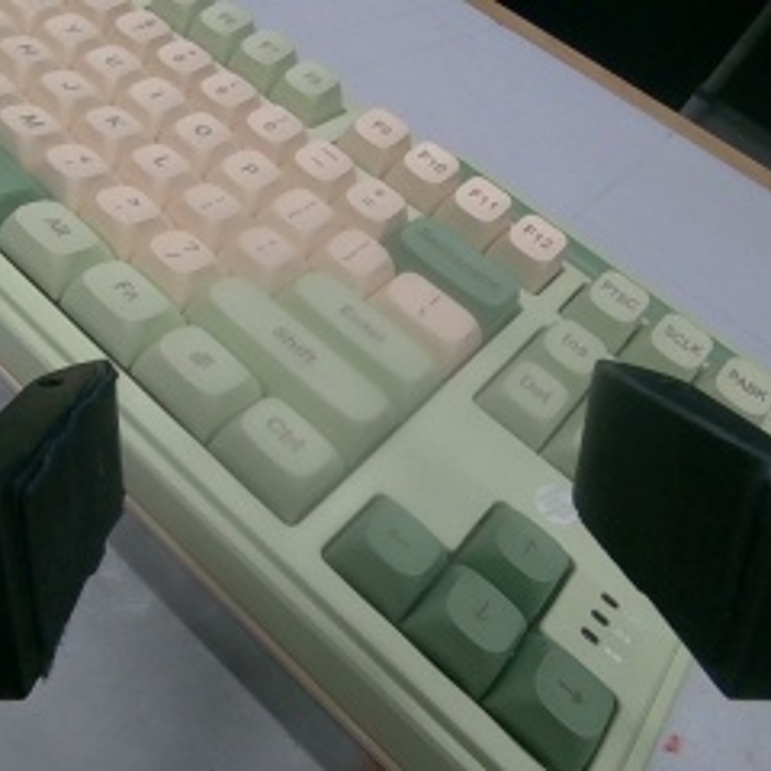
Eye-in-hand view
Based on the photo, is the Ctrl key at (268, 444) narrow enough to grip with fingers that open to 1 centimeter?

No.

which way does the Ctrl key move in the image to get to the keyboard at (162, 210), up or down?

up

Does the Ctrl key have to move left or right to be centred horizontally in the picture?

right

